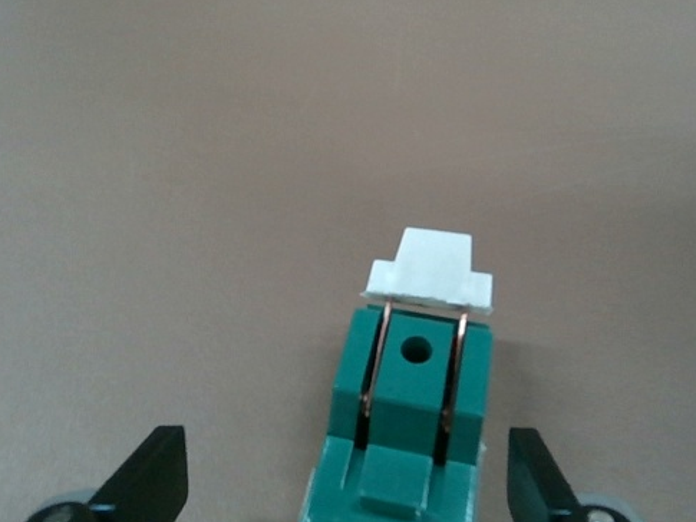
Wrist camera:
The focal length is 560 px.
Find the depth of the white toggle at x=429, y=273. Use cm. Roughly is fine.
The white toggle at x=429, y=273 sits 17 cm from the camera.
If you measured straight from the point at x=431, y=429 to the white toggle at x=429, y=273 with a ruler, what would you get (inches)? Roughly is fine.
As the crow flies, the point at x=431, y=429 to the white toggle at x=429, y=273 is 2 in.
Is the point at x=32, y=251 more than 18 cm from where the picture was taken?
yes
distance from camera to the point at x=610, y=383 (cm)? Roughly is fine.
From where the picture was taken, the point at x=610, y=383 is about 19 cm away.
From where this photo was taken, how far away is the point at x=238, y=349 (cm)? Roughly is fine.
The estimated depth of the point at x=238, y=349 from the camera is 21 cm.
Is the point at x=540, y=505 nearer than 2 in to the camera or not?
no
